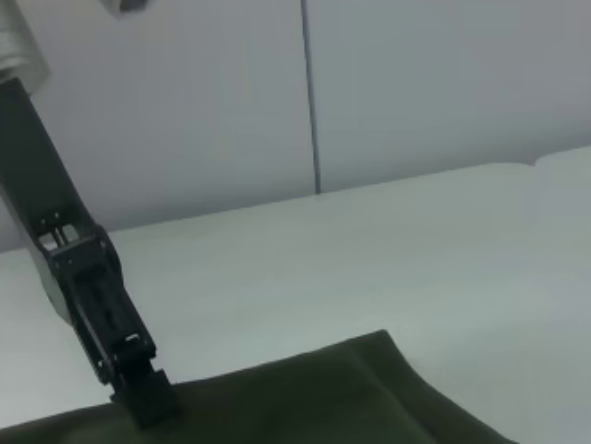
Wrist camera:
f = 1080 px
Estimate the distance that separates the spot at (545, 407) and the spot at (178, 348). Measure in m. Just the number.

0.199

Checking: how far is the spot at (291, 262) from my camera right now, in m? Just the number.

0.682

Ranking the spot at (545, 407) and the spot at (110, 136) by distance from the camera, which comes out farther?

spot at (110, 136)

